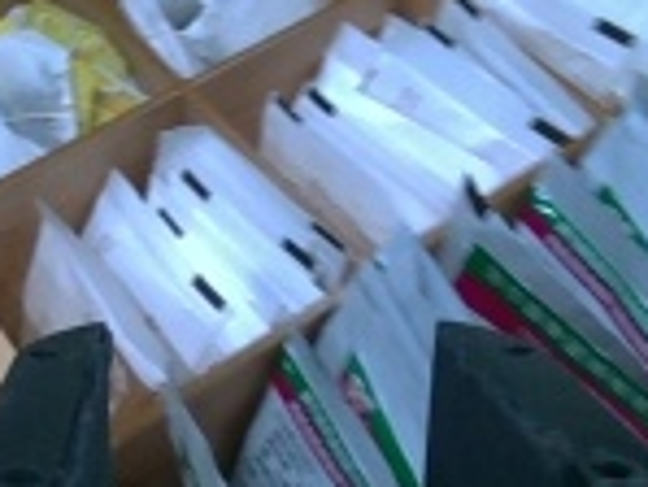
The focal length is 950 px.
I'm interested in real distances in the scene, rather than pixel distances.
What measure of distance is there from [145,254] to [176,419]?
0.204 ft

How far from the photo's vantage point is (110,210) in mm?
225

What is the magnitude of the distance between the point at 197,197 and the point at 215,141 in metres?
0.013

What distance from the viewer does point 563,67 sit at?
0.249m

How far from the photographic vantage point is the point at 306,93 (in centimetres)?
22.7

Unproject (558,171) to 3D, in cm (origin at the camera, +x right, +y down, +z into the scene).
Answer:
(4.9, -1.5, 21.1)

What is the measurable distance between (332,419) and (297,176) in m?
0.067

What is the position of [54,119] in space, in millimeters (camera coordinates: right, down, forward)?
(-68, -31, 236)

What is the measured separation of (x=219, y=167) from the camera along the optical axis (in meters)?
0.215

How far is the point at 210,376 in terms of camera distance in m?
0.181

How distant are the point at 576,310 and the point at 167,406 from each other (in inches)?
3.15

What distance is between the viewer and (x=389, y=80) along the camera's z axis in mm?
234

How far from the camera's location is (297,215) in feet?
0.667

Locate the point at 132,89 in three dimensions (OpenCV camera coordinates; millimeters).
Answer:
(-49, -39, 241)

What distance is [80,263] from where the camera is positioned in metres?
0.212

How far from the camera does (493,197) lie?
0.685 feet

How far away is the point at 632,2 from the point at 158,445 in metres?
0.163
